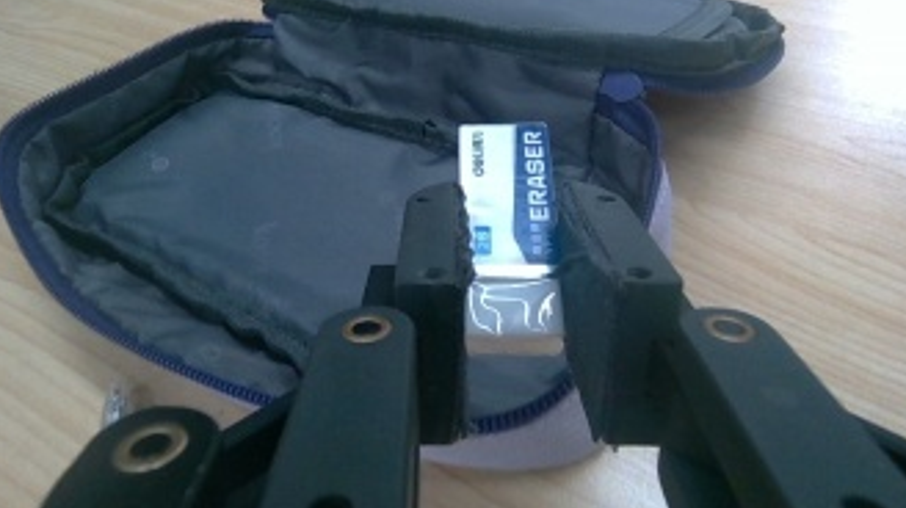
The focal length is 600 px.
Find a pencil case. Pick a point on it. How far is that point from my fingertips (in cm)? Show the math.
Where the fingertips would meet: at (507, 233), depth ≈ 11.2 cm
Pencil case: at (205, 178), depth ≈ 22.9 cm
Ahead = object depth - fingertip depth = 22.9 - 11.2 = 11.7 cm
Right of the fingertips ≈ -10.6 cm
Down from the fingertips ≈ -1.4 cm
Distance = √(ahead² + right² + down²) = √(11.7² + (-10.6)² + (-1.4)²) = 15.8 cm
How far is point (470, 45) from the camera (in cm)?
21.5
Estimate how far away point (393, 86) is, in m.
0.240
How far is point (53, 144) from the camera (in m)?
0.216
